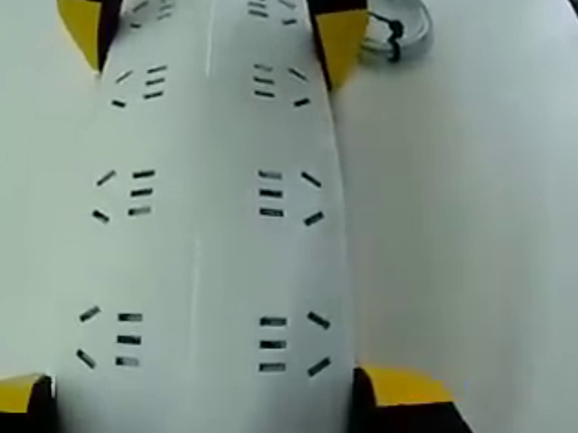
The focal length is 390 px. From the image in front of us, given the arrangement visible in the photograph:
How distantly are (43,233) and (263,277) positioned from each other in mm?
92

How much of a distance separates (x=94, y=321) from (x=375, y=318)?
96 mm

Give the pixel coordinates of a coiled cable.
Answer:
(404, 33)

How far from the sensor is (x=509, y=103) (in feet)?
0.631

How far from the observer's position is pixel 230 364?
0.317 ft

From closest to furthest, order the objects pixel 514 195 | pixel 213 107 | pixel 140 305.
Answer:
pixel 140 305, pixel 213 107, pixel 514 195

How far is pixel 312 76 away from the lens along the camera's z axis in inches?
5.67

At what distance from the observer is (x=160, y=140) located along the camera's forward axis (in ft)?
0.389

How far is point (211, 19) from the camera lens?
13.9cm

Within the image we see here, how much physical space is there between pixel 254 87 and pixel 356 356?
0.102m

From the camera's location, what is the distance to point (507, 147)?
0.587ft

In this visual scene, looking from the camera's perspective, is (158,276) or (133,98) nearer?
(158,276)

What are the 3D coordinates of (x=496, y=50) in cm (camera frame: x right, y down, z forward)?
(14.1, -10.0, 21.0)

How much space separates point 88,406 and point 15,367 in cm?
5.1

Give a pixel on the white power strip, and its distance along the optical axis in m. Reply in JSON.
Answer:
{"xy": [202, 217], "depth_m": 0.111}

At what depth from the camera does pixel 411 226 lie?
6.06 inches

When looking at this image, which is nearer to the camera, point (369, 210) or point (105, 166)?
point (105, 166)

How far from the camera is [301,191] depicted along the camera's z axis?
0.123 meters

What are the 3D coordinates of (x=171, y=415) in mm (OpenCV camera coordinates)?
(-28, 53, 89)
